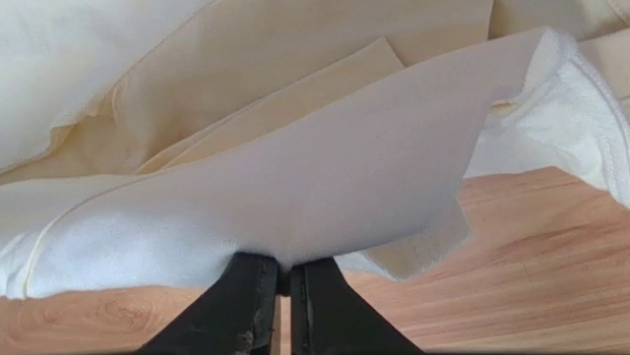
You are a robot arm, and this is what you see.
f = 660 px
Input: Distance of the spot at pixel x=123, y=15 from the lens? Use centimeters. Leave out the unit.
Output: 31.7
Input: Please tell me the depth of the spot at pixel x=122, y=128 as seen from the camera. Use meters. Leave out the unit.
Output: 0.358
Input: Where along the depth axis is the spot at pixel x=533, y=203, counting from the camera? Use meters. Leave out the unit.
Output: 0.318
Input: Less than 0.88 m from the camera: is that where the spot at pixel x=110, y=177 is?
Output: yes
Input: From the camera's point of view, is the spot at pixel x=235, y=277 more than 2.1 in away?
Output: yes
